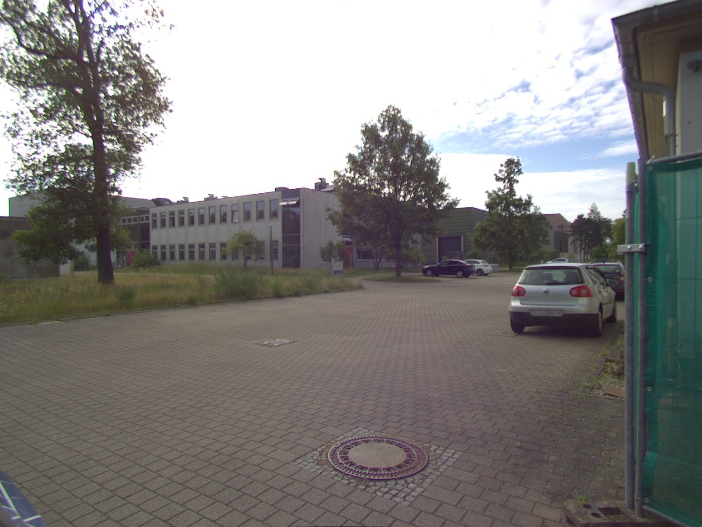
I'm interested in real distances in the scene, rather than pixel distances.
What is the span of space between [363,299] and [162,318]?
7.71 meters

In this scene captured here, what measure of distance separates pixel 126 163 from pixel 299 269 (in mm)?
17084

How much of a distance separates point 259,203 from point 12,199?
24.7 m

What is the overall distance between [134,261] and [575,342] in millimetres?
50667

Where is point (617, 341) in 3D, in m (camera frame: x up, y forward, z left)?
(-1.36, 8.01, -4.82)

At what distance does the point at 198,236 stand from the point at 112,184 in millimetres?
31415

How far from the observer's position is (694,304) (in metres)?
2.19

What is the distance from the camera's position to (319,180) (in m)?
52.4

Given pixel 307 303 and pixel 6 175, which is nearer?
pixel 307 303

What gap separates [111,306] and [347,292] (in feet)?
35.1

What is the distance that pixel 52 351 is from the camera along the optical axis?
25.3 ft

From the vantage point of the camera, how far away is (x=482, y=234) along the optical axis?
55991 millimetres

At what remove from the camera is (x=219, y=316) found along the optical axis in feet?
39.9

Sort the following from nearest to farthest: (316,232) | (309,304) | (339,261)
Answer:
(309,304) < (339,261) < (316,232)

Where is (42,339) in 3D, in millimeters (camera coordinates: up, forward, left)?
(-1457, 8506, 6052)

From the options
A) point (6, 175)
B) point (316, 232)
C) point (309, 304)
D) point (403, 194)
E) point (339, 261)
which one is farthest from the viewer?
point (316, 232)

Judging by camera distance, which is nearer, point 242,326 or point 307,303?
point 242,326

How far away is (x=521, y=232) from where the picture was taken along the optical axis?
167 feet

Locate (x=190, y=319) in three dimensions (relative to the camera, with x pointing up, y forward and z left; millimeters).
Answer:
(-1442, 11663, 4301)

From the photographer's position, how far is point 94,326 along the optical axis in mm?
10053

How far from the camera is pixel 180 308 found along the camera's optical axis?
13.5 meters

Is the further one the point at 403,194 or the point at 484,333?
the point at 403,194

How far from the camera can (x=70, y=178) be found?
17.7 meters
